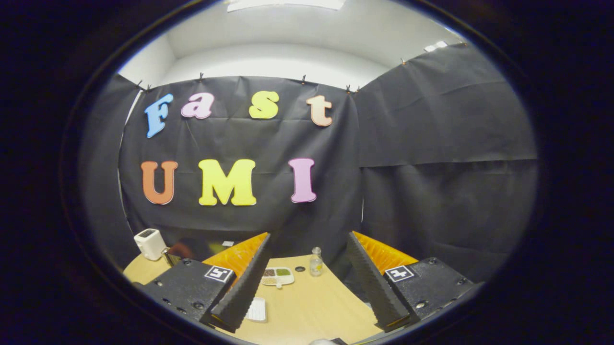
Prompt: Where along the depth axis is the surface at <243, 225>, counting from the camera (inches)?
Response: It's about 31.9 in away.

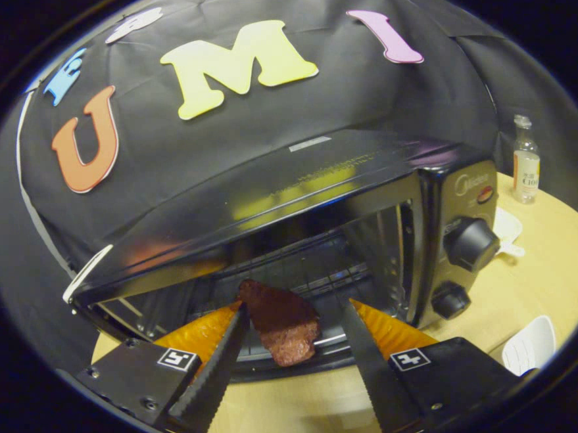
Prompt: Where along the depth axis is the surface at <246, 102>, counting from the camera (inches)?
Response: It's about 17.1 in away.

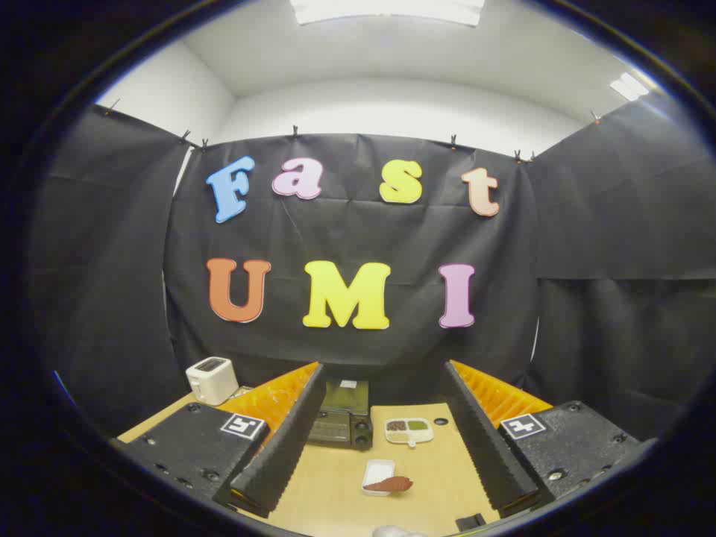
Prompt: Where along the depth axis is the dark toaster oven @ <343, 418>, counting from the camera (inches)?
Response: It's about 19.9 in away.

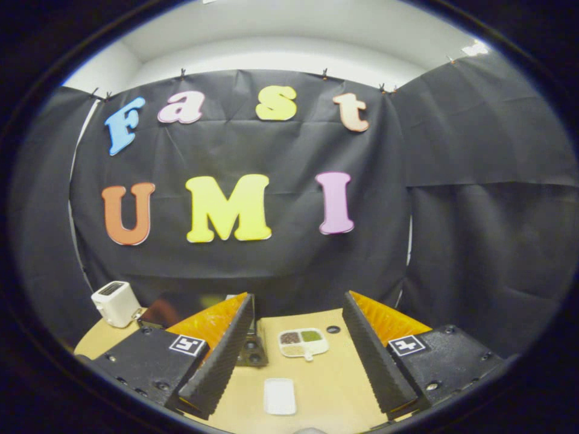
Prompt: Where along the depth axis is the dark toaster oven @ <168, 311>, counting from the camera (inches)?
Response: It's about 26.8 in away.

